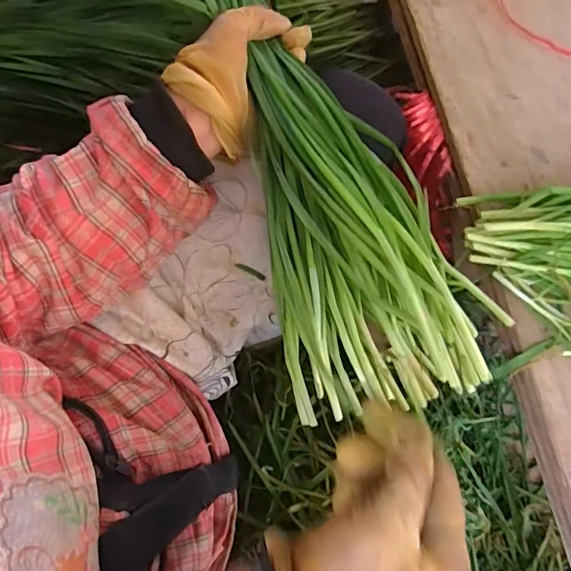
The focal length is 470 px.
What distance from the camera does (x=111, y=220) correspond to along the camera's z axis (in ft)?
1.019

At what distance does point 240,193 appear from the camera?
377 millimetres

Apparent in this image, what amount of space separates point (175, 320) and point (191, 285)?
31 millimetres

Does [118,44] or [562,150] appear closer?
[562,150]

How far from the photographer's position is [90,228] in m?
0.306

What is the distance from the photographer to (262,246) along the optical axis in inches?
15.20

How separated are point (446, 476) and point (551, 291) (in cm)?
20.9

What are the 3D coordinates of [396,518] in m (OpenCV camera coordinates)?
(0.050, 0.107, 0.215)

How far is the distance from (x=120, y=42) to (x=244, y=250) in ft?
1.055

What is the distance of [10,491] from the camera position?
9.14 inches

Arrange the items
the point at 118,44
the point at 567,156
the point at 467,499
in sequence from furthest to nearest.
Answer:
the point at 467,499, the point at 118,44, the point at 567,156

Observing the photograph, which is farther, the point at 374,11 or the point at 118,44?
the point at 374,11

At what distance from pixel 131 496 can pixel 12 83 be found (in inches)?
18.93

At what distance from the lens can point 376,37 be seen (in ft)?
2.006

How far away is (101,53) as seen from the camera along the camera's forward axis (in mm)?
534

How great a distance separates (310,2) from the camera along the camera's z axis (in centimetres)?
58.4

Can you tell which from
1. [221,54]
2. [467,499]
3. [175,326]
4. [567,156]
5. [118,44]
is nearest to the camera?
[221,54]

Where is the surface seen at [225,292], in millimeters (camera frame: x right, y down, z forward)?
(-51, 7, 396)

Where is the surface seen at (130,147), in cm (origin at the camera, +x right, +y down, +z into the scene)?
(-9.6, -8.5, 29.1)

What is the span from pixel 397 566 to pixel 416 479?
39mm

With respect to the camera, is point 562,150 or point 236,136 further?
point 562,150

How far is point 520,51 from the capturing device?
1.499 feet

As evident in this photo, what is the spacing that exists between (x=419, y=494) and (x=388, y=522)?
1.9cm
